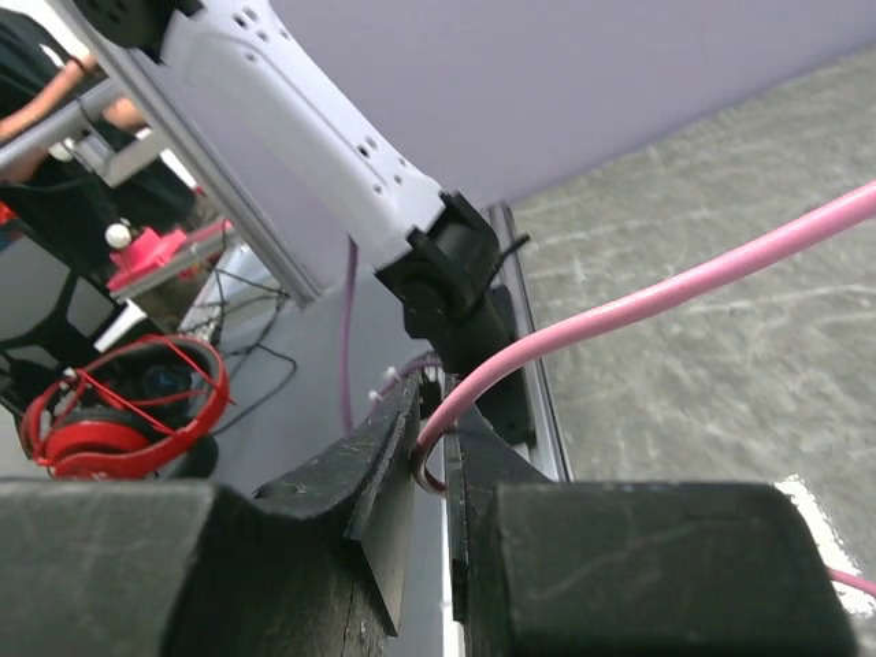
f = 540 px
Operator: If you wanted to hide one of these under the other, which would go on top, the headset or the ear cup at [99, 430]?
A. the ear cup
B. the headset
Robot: B.
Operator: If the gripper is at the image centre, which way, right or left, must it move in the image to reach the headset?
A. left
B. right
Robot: A.
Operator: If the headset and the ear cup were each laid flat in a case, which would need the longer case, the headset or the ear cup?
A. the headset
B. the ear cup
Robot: A.
